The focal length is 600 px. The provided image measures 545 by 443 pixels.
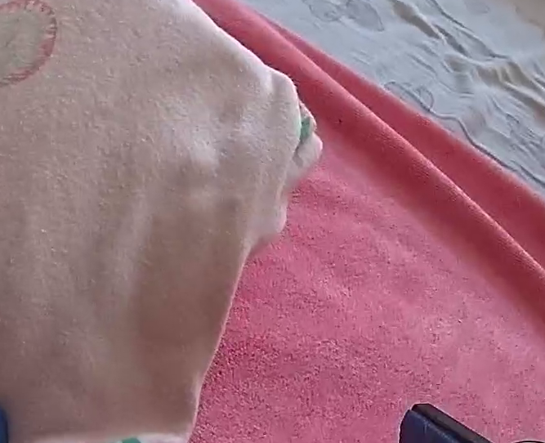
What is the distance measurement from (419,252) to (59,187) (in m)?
0.171

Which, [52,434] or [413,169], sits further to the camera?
[413,169]

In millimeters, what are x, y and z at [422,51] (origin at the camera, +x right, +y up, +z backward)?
(101, 114, -391)

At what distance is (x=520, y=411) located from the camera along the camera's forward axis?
0.757 feet

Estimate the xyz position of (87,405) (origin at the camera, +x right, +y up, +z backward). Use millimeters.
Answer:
(-40, -40, -125)

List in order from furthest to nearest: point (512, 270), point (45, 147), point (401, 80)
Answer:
point (401, 80), point (512, 270), point (45, 147)

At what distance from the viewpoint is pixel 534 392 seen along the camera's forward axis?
0.790 ft

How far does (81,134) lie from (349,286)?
12.7 cm

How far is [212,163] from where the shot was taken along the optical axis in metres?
0.145

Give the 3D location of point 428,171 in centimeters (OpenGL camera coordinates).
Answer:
(7.7, 2.5, -29.2)

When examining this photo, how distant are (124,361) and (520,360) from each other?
0.190 meters

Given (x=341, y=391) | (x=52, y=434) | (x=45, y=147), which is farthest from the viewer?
(x=341, y=391)

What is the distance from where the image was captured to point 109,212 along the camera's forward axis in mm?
136

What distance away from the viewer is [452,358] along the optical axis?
233mm

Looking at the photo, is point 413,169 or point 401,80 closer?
point 413,169

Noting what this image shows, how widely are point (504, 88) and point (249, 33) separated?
7.91 inches

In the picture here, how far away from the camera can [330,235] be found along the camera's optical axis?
0.248 m

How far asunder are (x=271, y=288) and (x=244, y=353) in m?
0.030

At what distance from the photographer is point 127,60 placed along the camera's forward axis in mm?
159

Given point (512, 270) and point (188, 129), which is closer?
point (188, 129)

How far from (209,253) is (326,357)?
0.087m

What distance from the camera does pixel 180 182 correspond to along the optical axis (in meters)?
0.139

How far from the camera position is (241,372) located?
19.3cm
